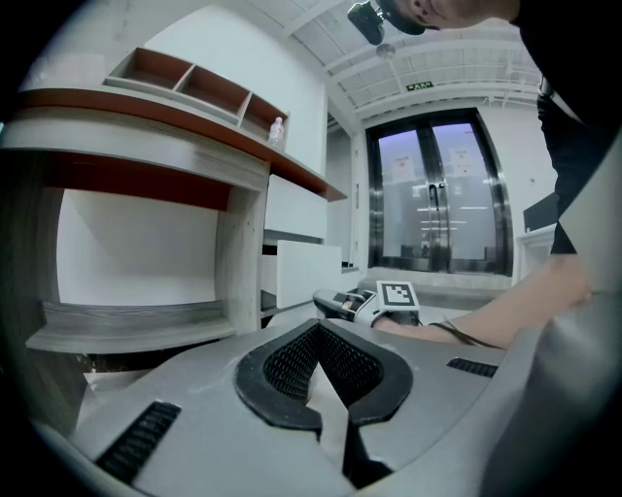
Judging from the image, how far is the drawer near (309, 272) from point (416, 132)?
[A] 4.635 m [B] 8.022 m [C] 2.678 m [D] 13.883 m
C
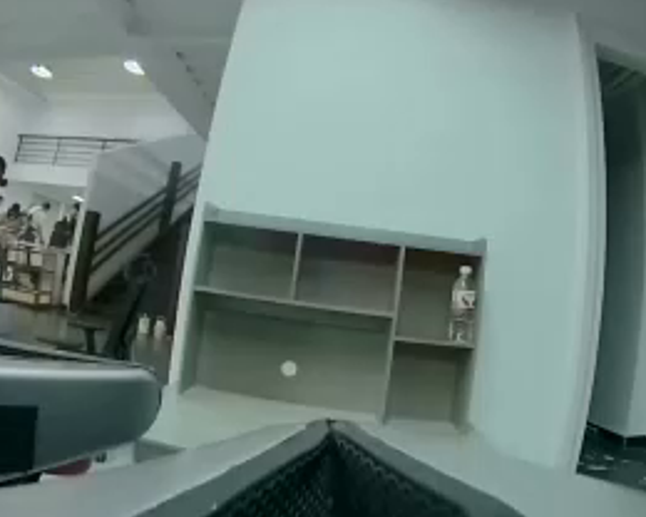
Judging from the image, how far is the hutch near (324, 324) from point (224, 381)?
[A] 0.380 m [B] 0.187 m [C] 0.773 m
A
